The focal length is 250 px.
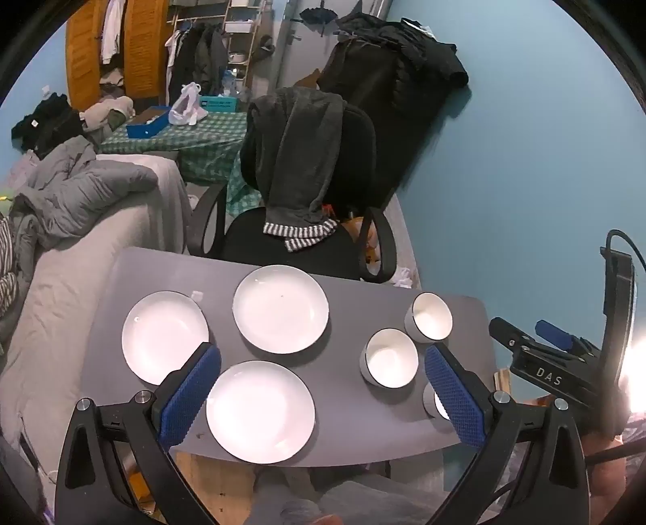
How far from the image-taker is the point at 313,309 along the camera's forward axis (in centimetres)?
46.9

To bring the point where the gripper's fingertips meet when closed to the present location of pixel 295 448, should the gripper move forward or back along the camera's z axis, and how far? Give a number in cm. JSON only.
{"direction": "forward", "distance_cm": 18.5}

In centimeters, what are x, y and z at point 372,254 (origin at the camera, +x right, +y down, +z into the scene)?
(24.0, -8.2, 114.1)

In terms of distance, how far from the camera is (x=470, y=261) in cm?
68.9

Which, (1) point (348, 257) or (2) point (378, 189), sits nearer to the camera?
(1) point (348, 257)

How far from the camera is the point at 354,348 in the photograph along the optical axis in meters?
0.462

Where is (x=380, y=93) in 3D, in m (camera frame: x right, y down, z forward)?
(0.235, -0.708, 0.772)

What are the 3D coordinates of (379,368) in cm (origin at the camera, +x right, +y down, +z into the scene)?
(11.3, 18.6, 44.3)

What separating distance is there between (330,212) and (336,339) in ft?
3.162

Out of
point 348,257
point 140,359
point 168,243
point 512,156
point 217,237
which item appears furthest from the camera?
point 168,243

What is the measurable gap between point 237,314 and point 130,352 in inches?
8.53

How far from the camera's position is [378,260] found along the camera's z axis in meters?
1.140

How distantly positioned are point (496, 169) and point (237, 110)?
185.2 centimetres

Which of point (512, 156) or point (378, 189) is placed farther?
point (378, 189)

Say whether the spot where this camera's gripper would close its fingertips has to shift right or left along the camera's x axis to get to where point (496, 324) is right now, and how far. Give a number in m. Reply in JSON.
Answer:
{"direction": "right", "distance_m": 0.150}

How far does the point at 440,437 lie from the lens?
15.31 inches

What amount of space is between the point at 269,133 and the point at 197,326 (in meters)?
0.588

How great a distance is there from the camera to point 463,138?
2.325ft

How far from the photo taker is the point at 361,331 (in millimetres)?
484

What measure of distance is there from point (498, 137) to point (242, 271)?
830 millimetres

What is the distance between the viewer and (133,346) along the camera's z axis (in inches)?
13.03

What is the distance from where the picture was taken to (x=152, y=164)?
35.27 inches

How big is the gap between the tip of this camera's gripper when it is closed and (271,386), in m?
0.310

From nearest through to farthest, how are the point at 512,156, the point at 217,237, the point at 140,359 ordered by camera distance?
the point at 140,359
the point at 512,156
the point at 217,237

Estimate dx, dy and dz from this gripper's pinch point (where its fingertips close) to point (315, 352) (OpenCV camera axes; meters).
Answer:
(-0.011, 0.113, 0.310)

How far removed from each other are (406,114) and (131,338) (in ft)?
3.742

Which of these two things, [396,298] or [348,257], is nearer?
[396,298]
